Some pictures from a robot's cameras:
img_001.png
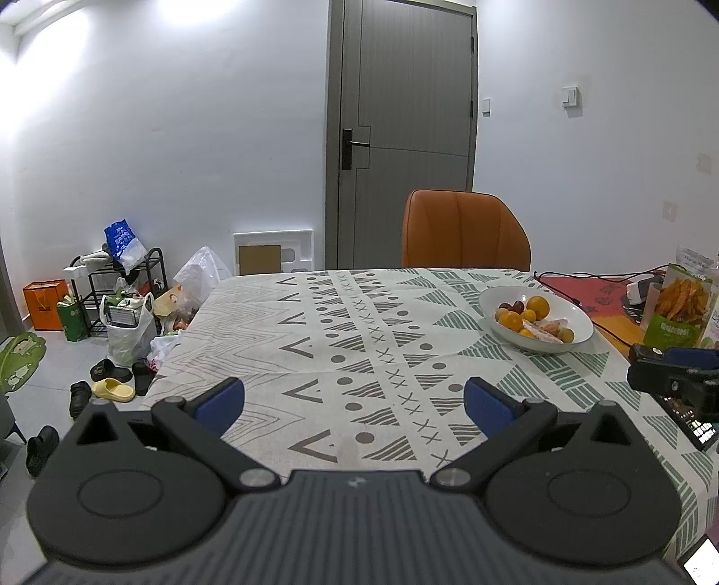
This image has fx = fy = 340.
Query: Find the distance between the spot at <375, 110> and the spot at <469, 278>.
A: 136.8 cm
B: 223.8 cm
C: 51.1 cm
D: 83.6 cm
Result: A
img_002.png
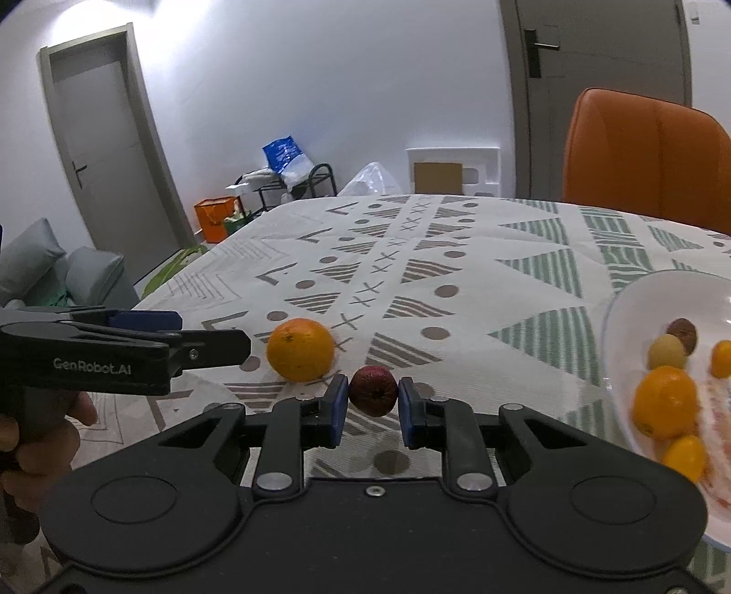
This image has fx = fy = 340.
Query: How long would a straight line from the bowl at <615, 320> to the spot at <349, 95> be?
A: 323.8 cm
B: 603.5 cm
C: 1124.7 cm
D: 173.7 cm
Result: D
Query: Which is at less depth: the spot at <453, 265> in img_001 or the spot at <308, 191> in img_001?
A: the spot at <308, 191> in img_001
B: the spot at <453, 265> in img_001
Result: B
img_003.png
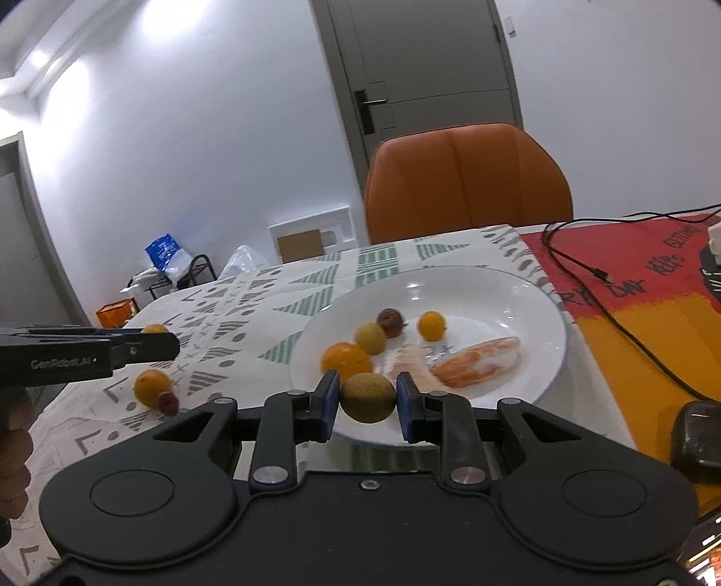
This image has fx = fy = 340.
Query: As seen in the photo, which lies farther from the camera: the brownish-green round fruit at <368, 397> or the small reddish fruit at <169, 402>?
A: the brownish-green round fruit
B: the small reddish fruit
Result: B
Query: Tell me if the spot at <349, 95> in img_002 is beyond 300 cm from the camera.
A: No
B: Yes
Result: A
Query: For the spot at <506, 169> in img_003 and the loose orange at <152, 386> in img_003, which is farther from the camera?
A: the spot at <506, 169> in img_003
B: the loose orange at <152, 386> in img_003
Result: A
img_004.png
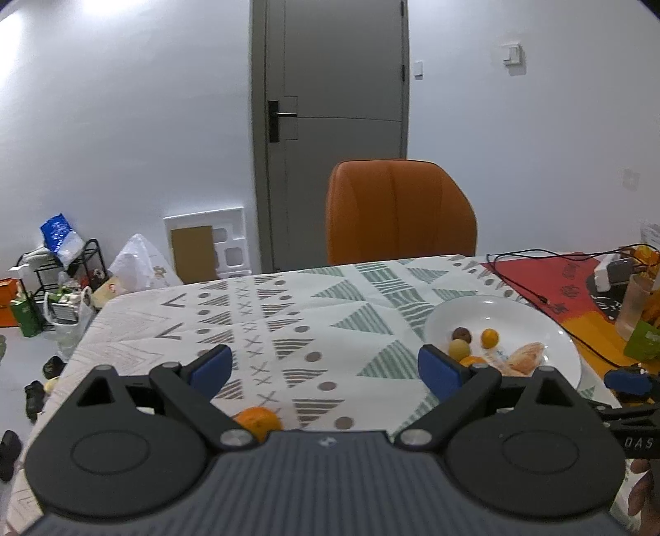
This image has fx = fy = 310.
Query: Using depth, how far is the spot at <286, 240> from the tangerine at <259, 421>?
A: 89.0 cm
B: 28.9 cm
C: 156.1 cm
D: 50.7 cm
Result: C
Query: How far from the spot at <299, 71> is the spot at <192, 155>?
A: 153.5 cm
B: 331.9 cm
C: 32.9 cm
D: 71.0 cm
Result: D
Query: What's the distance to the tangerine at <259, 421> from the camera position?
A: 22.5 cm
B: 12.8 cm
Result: A
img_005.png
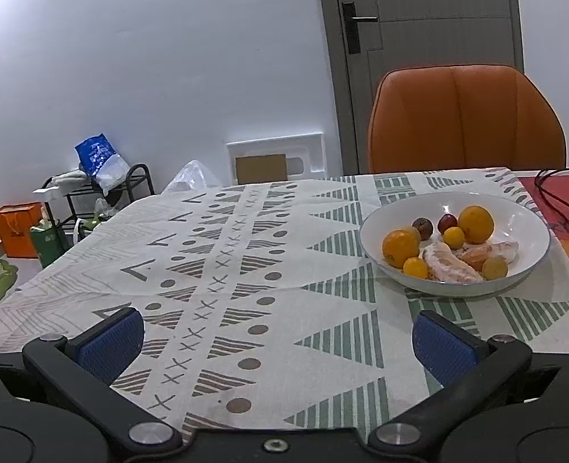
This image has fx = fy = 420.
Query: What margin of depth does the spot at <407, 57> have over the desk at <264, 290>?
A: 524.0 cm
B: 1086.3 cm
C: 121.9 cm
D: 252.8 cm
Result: C
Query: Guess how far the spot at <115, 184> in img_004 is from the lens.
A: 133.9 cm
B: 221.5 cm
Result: A
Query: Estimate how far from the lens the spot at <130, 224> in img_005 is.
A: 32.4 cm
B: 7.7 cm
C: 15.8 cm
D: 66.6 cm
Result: D
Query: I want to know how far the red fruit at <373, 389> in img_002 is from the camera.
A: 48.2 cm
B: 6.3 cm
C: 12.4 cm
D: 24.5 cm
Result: C
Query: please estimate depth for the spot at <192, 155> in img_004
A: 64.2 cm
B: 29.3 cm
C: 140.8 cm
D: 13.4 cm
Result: C
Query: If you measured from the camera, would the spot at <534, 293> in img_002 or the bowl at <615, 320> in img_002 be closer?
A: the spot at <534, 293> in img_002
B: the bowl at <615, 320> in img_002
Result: B
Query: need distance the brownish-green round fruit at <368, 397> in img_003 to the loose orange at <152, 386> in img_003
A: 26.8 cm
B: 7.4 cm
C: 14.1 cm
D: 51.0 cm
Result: A
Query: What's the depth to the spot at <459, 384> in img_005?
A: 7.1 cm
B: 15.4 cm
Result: A
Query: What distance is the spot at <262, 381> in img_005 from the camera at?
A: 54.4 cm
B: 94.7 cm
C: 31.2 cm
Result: C
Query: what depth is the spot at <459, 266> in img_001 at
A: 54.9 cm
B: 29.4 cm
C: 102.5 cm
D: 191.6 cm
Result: C
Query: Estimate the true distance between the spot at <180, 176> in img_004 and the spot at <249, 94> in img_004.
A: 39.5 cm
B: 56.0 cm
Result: B
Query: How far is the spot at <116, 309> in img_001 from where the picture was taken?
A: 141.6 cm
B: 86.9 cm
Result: A
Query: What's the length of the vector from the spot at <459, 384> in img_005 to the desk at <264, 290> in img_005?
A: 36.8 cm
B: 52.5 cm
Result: A
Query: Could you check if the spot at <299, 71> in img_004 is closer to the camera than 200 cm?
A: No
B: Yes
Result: B
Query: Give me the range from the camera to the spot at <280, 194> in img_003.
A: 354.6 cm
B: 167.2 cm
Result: B
